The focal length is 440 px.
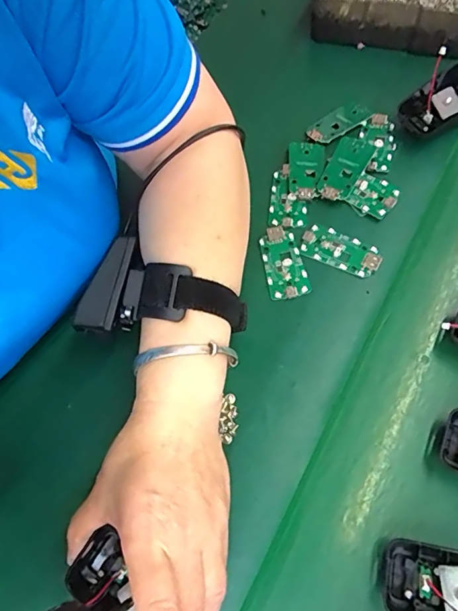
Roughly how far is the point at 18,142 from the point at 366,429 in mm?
280

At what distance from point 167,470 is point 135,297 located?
0.113 meters

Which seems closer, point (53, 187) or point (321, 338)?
point (53, 187)

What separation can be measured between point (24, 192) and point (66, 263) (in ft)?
0.184

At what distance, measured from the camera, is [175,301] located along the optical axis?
26.9 centimetres

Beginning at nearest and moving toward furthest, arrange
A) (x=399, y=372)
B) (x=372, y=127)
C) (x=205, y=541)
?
(x=205, y=541), (x=399, y=372), (x=372, y=127)

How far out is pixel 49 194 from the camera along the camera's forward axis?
0.820 ft

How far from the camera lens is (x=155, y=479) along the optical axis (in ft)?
0.762

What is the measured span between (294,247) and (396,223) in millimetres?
89

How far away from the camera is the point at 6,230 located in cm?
25.3

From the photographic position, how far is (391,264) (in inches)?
14.25

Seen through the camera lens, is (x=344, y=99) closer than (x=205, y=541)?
No

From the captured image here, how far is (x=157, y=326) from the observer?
269mm

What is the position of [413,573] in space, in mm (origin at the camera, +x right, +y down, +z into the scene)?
(113, 164, 272)

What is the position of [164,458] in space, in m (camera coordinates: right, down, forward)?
(-0.035, 0.083, 0.241)

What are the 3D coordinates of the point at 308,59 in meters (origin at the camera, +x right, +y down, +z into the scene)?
(0.086, -0.268, 0.484)

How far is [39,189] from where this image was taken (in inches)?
9.67

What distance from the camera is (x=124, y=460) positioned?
24.4cm

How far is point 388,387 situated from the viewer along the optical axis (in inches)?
12.86

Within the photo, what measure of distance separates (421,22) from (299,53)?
0.122m

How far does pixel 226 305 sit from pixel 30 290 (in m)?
0.126

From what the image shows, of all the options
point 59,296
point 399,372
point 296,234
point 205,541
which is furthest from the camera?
point 296,234

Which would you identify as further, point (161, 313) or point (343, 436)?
point (343, 436)
